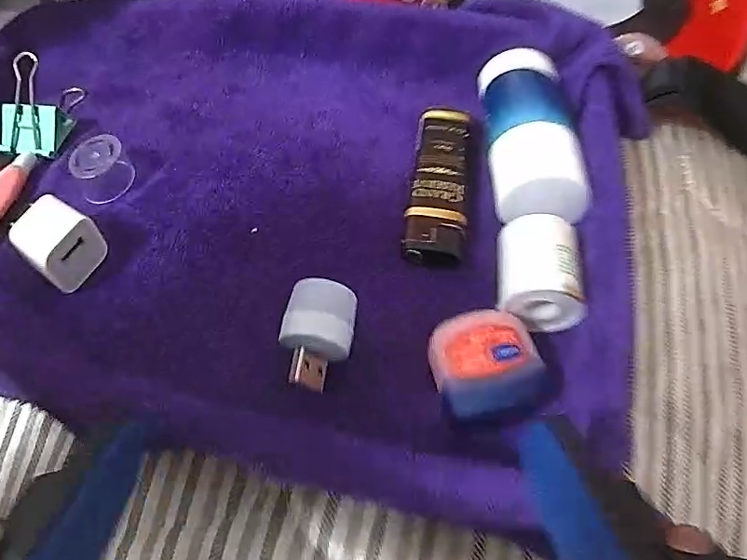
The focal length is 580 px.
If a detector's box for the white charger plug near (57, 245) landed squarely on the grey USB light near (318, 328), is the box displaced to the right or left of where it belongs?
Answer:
Right
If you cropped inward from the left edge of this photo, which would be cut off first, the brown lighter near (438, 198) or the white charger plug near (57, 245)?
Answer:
The white charger plug
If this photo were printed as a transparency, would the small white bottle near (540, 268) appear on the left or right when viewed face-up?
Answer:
Right
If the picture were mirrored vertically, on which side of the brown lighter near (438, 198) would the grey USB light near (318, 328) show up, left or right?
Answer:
Left
